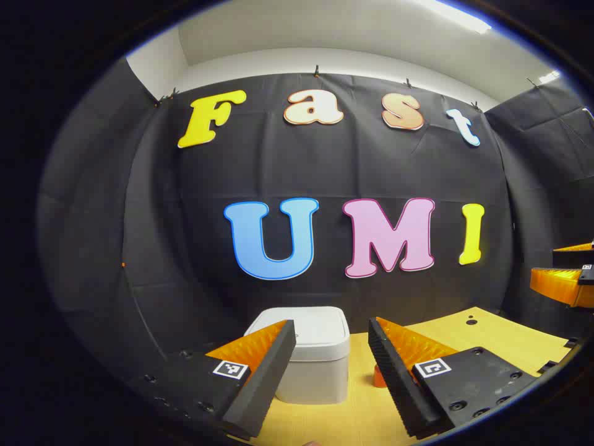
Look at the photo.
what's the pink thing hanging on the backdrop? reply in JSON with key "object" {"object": "letter M cutout"}
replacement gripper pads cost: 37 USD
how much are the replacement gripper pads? 37 USD
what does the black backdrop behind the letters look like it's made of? It looks like black fabric or a similar flexible sheet.
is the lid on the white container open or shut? shut
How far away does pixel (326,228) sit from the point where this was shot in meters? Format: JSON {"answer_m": 0.665}
